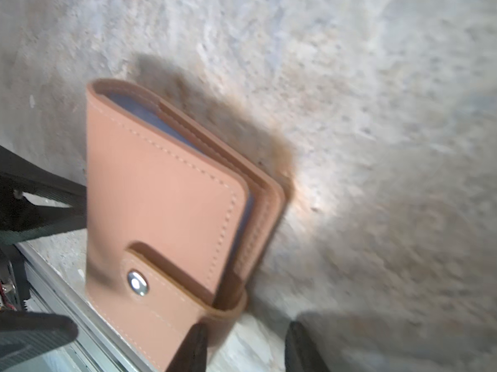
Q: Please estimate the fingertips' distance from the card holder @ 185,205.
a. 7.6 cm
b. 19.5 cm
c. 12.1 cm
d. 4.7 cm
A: d.
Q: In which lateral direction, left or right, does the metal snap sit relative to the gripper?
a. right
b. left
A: b.
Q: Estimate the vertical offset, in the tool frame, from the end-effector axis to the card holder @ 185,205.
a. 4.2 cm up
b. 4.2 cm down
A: a.
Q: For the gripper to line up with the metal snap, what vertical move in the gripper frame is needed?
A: 0.6 cm up
